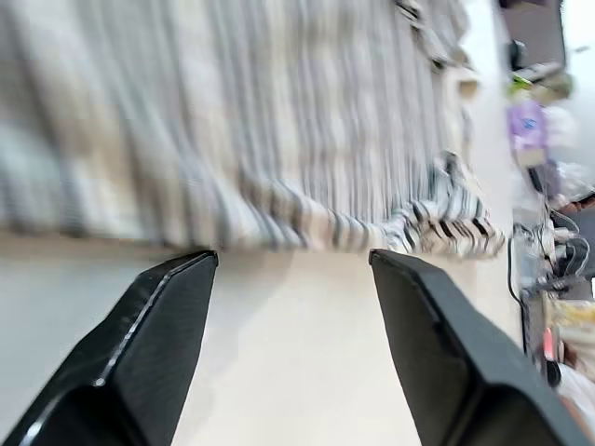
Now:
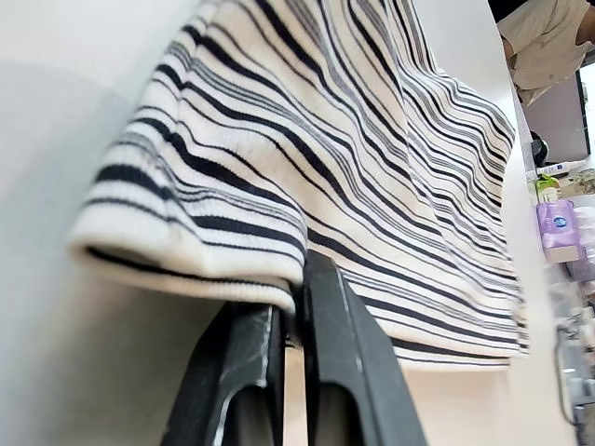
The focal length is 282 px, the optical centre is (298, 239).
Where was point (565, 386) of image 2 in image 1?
[516, 263]
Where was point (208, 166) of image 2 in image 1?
out of view
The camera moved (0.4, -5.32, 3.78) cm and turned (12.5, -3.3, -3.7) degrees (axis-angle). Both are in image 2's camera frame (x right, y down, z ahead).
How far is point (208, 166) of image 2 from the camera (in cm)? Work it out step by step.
Match in image 1: out of view, so can't triangulate
Depth by eye: about 7.5 cm
